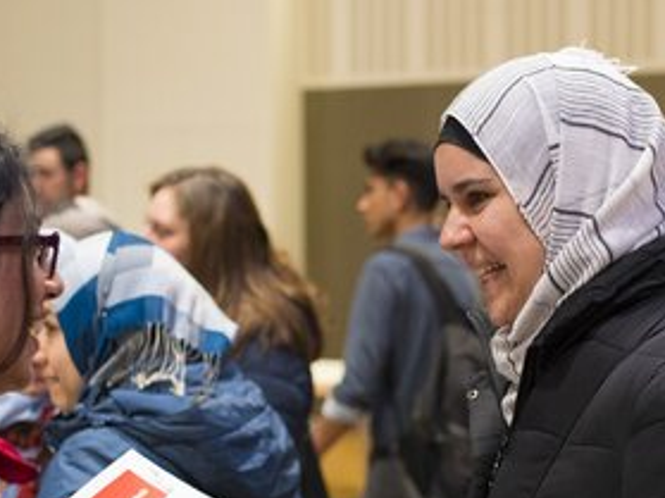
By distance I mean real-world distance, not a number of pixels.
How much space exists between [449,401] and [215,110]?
7.51ft

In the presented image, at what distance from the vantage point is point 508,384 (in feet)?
5.77

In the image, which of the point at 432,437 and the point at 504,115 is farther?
the point at 432,437

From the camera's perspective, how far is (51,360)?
91.4 inches

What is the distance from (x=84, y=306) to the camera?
2304 millimetres

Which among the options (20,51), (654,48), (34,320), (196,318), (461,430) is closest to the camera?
(34,320)

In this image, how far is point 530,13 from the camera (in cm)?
553

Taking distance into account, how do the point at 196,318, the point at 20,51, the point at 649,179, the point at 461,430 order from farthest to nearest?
the point at 20,51 → the point at 461,430 → the point at 196,318 → the point at 649,179

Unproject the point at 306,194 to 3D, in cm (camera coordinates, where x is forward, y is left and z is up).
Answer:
(592, 11, 22)

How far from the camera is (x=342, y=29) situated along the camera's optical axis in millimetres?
5894

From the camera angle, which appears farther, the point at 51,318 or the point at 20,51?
the point at 20,51

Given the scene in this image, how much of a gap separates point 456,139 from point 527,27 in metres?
3.89

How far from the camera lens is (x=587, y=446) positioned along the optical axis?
4.93 feet

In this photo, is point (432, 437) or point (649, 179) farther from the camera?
point (432, 437)

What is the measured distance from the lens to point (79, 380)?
7.54 feet

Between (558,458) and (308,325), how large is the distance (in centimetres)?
175

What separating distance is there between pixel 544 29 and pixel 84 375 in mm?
3578

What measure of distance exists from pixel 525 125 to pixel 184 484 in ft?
2.13

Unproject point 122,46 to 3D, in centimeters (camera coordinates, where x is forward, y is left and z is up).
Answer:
(606, 87, 84)

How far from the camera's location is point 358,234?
19.0 feet

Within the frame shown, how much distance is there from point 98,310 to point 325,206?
11.8 feet

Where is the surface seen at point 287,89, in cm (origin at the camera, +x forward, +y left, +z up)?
(588, 18, 65)

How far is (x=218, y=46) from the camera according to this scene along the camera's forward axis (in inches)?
231
